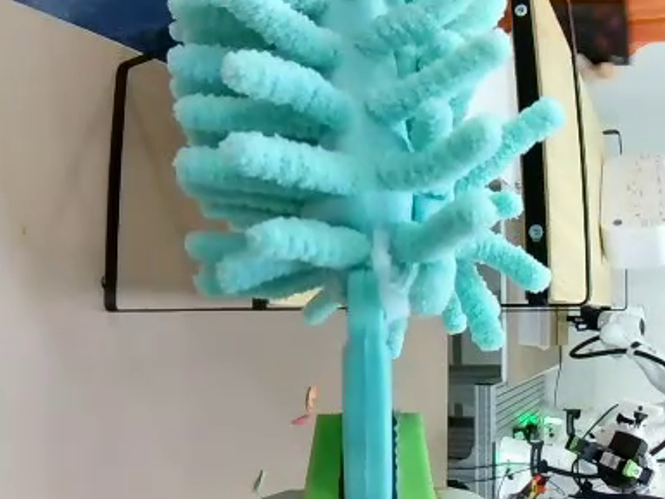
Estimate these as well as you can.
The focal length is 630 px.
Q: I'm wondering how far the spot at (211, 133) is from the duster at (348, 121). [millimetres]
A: 27 mm
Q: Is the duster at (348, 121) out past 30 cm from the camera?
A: no
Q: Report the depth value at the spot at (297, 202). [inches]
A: 4.6 in
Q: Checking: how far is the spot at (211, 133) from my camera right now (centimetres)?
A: 11.9 cm
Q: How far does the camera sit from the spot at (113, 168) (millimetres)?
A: 490 mm
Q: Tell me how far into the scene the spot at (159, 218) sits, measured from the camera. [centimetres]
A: 53.7 cm
